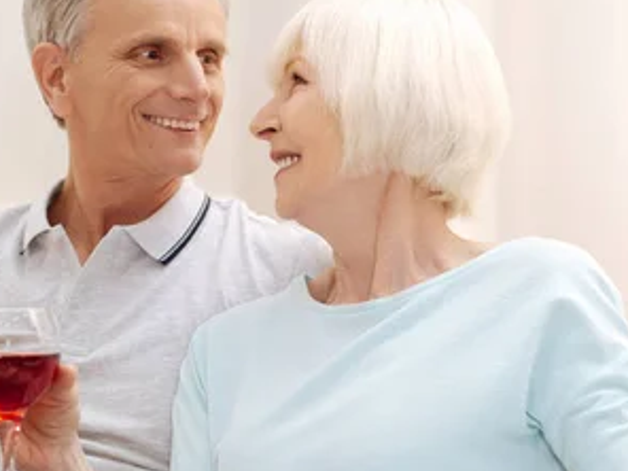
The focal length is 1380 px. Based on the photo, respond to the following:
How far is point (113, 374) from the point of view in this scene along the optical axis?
5.67 ft

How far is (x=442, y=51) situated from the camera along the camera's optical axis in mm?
1569

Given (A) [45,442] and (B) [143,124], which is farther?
(B) [143,124]

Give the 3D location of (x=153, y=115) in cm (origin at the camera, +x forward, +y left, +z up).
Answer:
(187, 22, 16)

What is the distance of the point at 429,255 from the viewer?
5.14 feet

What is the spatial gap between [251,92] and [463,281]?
1.31 meters

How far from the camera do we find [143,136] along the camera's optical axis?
1870 mm

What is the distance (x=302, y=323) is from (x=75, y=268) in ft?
1.39

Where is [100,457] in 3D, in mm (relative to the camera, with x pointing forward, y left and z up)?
(1690, 263, -273)

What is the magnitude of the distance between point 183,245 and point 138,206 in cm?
11

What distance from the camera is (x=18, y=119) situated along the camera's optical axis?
294cm

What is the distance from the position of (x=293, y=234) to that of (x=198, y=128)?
0.65 ft

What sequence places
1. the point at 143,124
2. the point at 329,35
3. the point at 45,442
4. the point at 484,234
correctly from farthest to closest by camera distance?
1. the point at 484,234
2. the point at 143,124
3. the point at 329,35
4. the point at 45,442

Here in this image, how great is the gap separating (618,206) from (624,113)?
142 millimetres

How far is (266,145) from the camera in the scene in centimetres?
267

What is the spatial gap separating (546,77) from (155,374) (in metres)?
0.85

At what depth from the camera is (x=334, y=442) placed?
1.42 meters

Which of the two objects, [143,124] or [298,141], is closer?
[298,141]

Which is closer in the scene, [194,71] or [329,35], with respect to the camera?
[329,35]

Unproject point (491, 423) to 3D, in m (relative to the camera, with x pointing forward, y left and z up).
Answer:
(1.39, -0.18, -0.19)

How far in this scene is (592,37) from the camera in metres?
2.14

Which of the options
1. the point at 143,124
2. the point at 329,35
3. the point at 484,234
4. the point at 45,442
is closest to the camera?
the point at 45,442

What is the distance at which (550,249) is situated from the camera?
1484 millimetres
